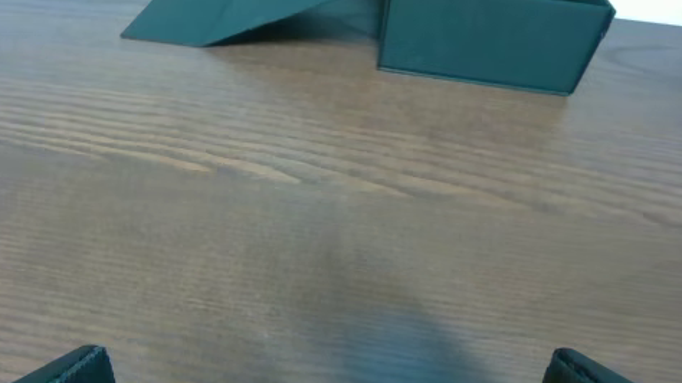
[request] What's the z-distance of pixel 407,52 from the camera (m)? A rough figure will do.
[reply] It's 0.42 m away.
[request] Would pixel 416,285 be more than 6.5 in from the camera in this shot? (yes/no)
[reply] Yes.
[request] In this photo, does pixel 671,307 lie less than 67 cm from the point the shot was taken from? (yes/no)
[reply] Yes.
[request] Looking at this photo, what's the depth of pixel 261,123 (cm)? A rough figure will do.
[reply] Depth: 36 cm.
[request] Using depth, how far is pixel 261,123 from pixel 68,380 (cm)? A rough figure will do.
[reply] It's about 30 cm.
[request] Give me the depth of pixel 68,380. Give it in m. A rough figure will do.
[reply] Estimated at 0.08 m.
